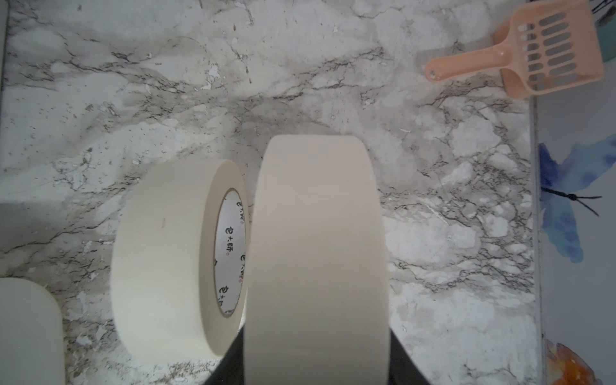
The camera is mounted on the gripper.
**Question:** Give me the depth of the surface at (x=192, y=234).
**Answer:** 9.7 cm

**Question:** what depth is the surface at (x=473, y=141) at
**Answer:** 23.7 cm

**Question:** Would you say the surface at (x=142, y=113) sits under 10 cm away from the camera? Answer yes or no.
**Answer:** no

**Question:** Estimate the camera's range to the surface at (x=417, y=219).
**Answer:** 22.9 cm

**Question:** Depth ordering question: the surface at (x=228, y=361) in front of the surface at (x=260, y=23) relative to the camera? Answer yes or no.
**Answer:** yes

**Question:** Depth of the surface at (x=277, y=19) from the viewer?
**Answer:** 21.5 cm

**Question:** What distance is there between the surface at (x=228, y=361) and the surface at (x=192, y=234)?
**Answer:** 5.7 cm

